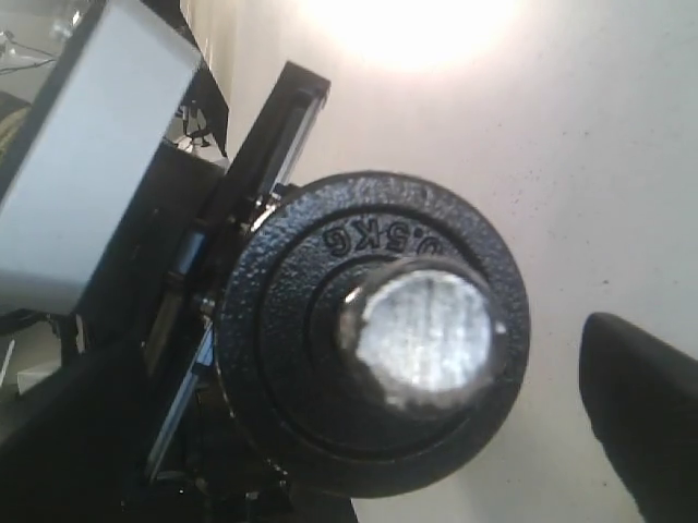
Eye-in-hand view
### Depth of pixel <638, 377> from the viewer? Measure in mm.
95

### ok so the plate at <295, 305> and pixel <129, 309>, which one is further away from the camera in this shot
pixel <129, 309>

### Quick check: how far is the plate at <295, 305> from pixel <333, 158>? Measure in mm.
355

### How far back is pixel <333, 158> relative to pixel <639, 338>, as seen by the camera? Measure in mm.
350

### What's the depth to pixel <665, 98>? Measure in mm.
176

